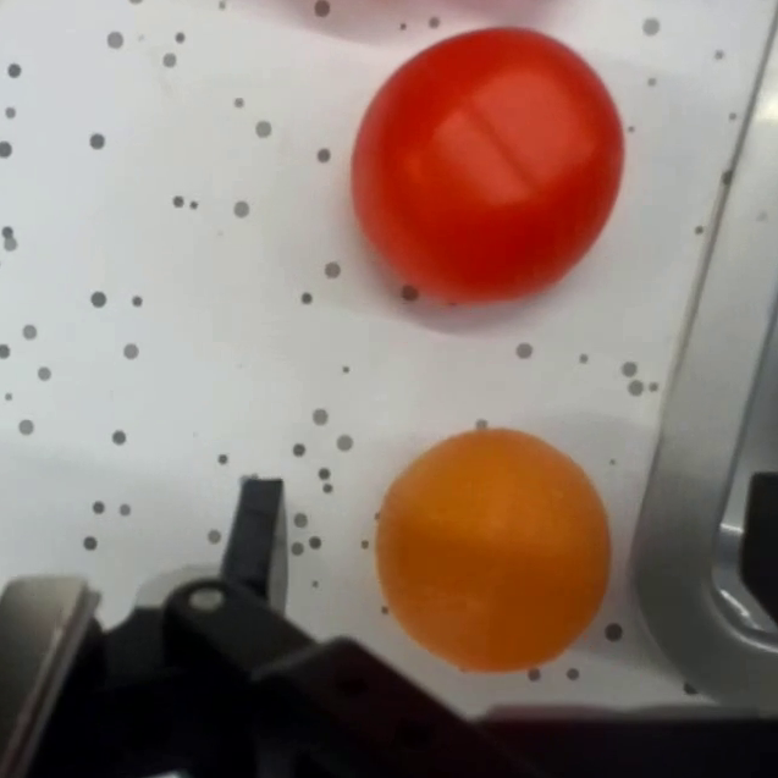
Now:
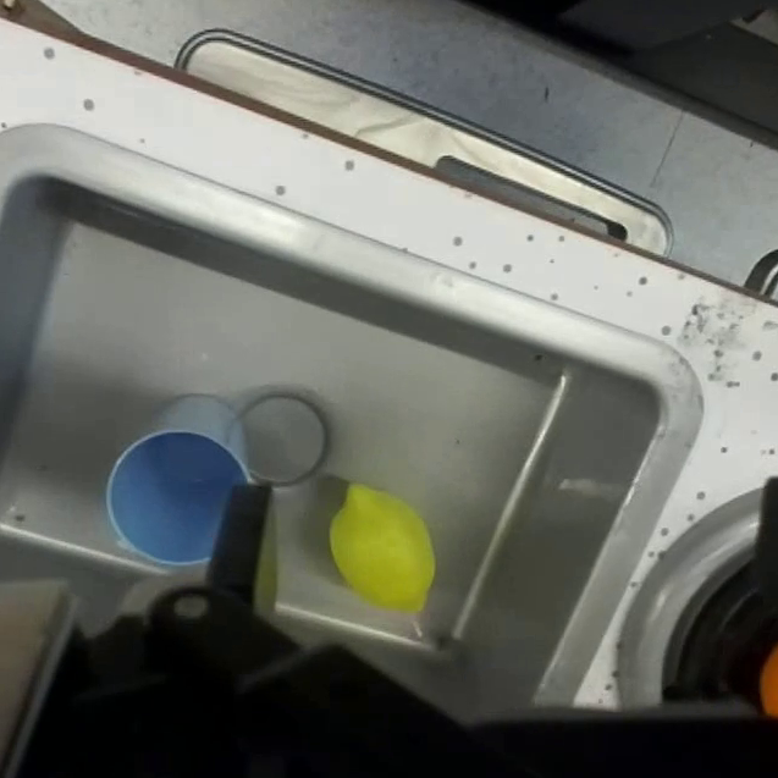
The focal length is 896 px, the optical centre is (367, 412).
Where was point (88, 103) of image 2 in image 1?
out of view
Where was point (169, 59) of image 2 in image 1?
hidden
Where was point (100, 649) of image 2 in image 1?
on the gripper
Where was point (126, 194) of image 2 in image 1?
out of view
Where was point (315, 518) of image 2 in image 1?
out of view
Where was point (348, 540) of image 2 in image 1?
out of view
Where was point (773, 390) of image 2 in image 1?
out of view
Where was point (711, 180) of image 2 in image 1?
out of view
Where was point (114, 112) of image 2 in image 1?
out of view
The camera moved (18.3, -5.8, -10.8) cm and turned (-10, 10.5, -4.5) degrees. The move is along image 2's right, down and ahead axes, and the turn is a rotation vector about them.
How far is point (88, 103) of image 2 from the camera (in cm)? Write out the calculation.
In image 1: out of view, so can't triangulate
Estimated depth: about 26.5 cm
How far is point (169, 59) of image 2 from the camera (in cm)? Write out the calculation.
In image 1: hidden, so can't triangulate
Estimated depth: about 78.7 cm
